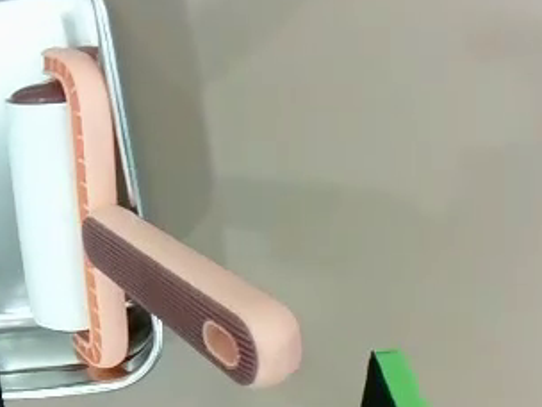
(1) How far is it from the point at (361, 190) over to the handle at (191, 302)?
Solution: 14.6 cm.
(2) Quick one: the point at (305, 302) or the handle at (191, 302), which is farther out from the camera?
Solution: The point at (305, 302).
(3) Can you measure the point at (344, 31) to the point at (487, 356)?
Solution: 19.7 cm.
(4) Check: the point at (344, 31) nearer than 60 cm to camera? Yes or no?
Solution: Yes.
